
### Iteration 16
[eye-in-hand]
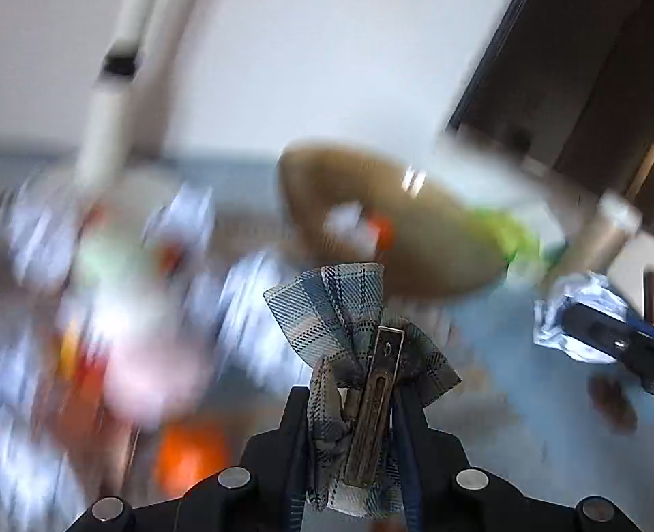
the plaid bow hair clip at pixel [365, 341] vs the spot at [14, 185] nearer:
The plaid bow hair clip at pixel [365, 341].

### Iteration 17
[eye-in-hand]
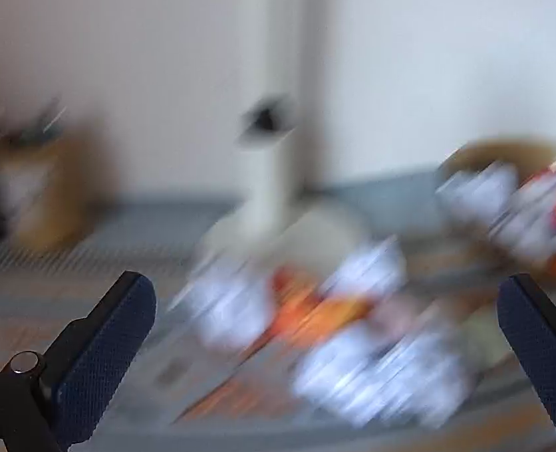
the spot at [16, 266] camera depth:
15 inches.
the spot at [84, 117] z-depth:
16 inches.

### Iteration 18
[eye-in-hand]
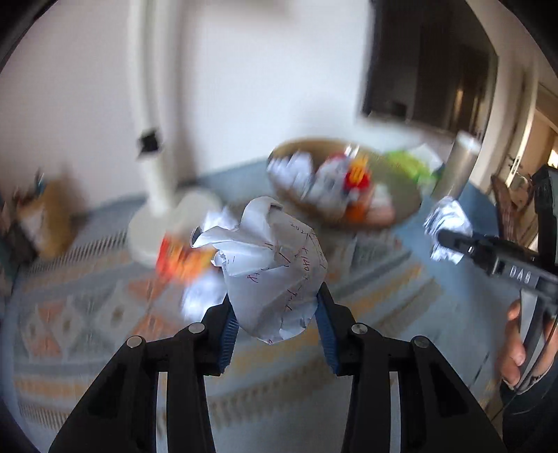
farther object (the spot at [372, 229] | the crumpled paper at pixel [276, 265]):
The spot at [372, 229].
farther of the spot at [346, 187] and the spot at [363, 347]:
The spot at [346, 187].
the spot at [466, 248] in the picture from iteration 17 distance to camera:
16 inches.
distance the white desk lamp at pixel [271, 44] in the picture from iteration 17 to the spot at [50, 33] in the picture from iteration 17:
10 inches.

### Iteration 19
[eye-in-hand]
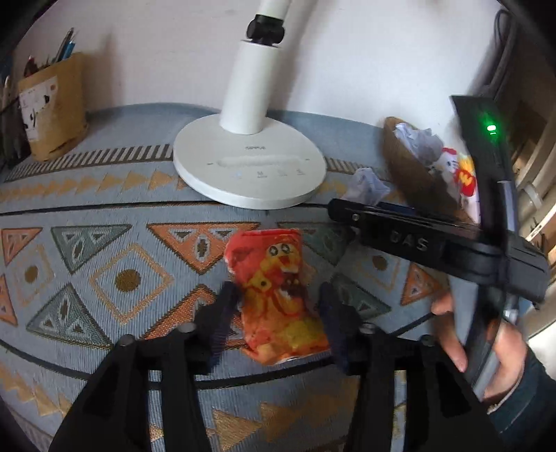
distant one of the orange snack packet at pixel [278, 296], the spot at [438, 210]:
The spot at [438, 210].
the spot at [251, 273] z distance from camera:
5 inches.
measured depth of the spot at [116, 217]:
5 inches.
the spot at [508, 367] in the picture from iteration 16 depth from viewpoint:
15 inches.
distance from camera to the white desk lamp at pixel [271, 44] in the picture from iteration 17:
12 inches.
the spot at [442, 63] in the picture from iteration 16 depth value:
19 inches.
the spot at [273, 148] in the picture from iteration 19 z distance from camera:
8 inches.
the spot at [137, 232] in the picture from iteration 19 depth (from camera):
5 inches.
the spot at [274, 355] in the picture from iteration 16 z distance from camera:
9 inches.
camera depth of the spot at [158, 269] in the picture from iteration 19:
5 inches.
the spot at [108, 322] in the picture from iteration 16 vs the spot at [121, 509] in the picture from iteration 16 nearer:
The spot at [121, 509] in the picture from iteration 16.
